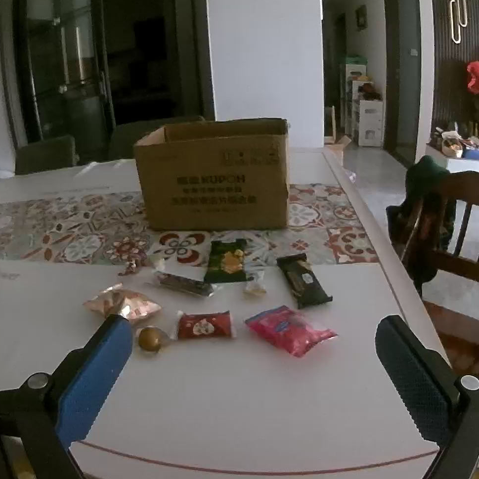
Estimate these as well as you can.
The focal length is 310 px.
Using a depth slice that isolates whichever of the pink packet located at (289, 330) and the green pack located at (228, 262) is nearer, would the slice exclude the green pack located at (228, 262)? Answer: yes
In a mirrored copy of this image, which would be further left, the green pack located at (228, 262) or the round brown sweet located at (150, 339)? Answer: the green pack
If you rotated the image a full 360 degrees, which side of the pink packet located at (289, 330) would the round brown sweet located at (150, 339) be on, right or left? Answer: left
